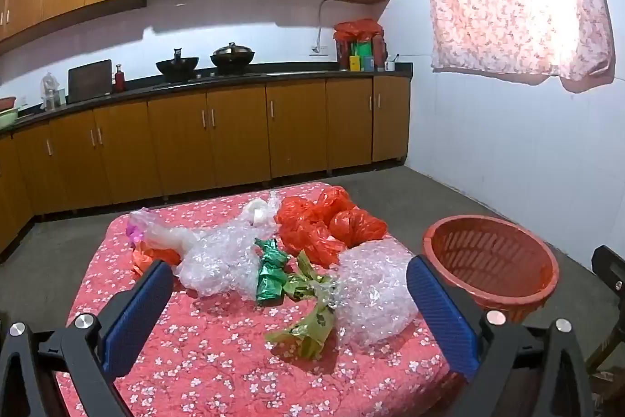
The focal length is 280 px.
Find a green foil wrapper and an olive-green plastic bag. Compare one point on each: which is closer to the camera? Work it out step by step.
Green foil wrapper: at (271, 271), depth ~ 35.5 cm
Olive-green plastic bag: at (310, 328), depth ~ 23.5 cm
Depths: 23.5 < 35.5
Closer: olive-green plastic bag
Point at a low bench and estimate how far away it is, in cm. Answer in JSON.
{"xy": [218, 394], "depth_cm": 21.0}
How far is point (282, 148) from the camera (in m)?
1.88
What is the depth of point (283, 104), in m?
1.78
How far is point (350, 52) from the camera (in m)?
2.19
